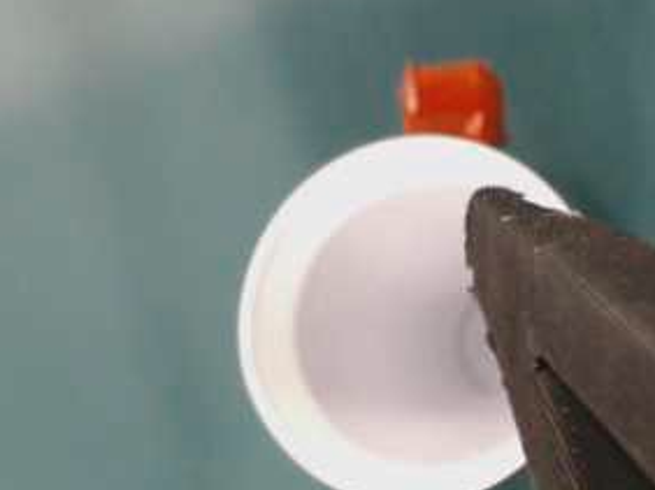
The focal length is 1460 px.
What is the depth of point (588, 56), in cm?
39.6
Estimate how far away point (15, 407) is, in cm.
42.2
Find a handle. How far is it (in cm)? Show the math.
Pixel: (456, 101)
Opposite edges: (400, 102), (505, 102)
Apparent size = 505 − 400 = 105 px
Physical size ≈ 2.4 cm
Depth = focal length × physical size ÷ apparent size = 1460 × 2.4 ÷ 105 = 33.4 cm
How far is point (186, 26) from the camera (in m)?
0.419
